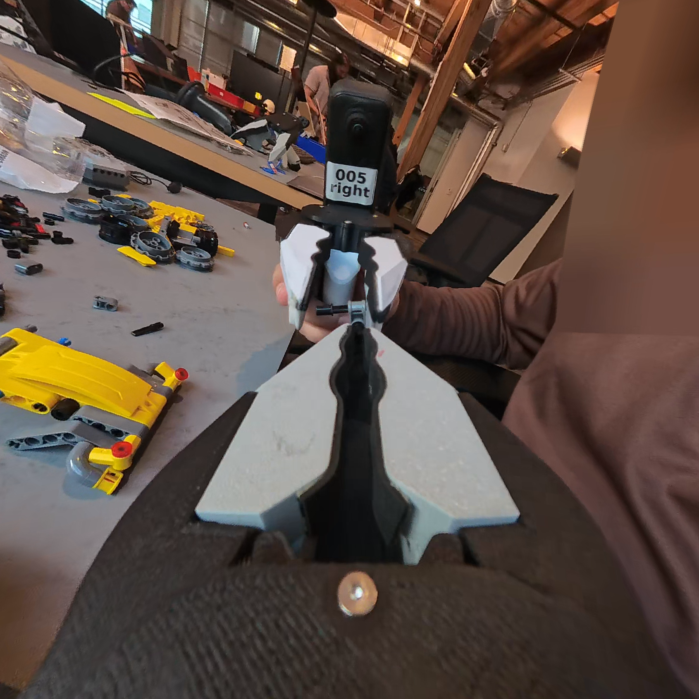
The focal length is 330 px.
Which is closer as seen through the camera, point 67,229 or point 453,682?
point 453,682

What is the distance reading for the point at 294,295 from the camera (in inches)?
6.62

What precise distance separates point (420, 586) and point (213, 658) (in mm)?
29

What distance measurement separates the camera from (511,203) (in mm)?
1158

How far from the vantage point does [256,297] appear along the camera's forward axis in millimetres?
388

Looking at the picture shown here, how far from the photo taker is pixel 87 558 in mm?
133

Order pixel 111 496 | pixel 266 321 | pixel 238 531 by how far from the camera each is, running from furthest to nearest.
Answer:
1. pixel 266 321
2. pixel 111 496
3. pixel 238 531

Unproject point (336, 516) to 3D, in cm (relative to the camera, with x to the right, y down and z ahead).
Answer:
(-0.7, 9.7, 19.0)

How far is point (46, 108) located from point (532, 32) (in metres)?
6.072

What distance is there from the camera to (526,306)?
0.373 m

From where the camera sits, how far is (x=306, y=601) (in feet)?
0.157

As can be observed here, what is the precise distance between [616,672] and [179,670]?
56 mm

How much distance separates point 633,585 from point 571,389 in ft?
0.423

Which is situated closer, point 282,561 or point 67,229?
point 282,561

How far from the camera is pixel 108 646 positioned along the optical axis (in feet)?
0.155

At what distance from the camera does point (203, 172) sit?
2.204 feet

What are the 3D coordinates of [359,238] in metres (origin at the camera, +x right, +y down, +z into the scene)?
(0.008, -0.083, 0.252)

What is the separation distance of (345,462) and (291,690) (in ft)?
0.664

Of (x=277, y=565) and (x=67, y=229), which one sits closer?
(x=277, y=565)

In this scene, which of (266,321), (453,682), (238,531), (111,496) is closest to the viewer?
(453,682)

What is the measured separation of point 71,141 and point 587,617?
69.1cm

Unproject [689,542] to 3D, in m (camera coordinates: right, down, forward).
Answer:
(0.171, 0.097, 0.158)

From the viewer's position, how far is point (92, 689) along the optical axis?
41mm
